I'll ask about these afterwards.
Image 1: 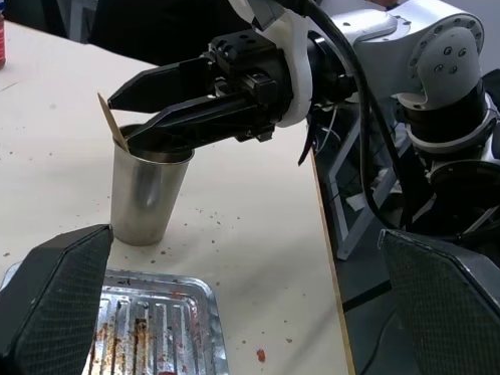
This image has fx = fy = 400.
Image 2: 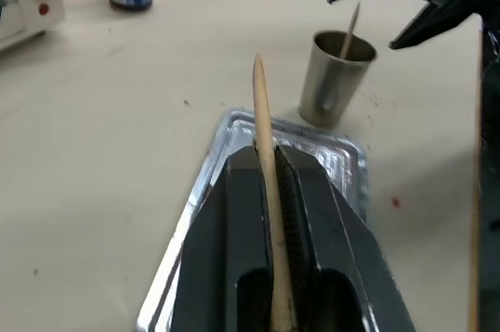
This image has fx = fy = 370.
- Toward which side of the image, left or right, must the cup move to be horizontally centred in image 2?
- Left
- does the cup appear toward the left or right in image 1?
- Left
